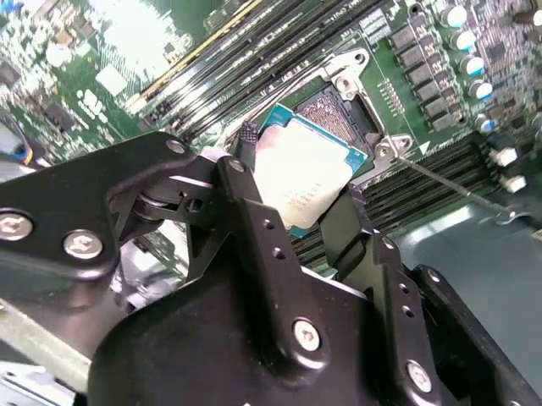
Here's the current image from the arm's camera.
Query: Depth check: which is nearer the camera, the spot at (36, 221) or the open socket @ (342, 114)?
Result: The spot at (36, 221).
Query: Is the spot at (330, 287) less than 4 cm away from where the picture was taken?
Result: No.
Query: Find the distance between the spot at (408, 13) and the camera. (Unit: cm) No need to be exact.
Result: 16 cm.
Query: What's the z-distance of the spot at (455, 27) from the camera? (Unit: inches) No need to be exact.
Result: 6 in.
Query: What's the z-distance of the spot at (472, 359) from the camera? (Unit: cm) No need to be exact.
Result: 9 cm.
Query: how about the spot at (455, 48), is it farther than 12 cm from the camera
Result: Yes.
